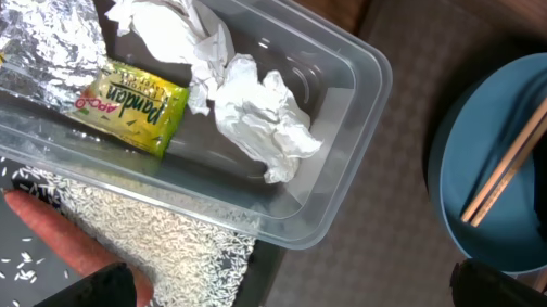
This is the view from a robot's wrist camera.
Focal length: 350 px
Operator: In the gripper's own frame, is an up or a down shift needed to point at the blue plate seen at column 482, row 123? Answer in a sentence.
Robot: Move down.
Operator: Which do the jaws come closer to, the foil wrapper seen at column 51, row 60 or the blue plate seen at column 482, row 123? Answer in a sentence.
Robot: The foil wrapper is the nearer one.
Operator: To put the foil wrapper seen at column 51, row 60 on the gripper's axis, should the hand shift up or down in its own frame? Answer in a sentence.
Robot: Go up.
